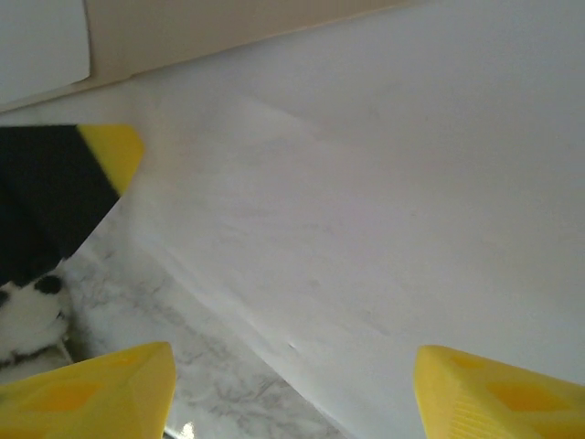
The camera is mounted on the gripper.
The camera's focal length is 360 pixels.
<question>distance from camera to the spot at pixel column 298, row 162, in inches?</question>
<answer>5.7 inches</answer>
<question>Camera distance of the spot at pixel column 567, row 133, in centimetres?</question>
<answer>9.4 centimetres</answer>
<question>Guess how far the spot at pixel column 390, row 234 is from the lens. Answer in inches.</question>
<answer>5.1 inches</answer>
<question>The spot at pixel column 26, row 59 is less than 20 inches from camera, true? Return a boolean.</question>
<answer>true</answer>
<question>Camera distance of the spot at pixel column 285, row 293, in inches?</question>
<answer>6.6 inches</answer>
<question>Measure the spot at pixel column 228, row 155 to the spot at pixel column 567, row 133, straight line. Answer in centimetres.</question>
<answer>12.4 centimetres</answer>
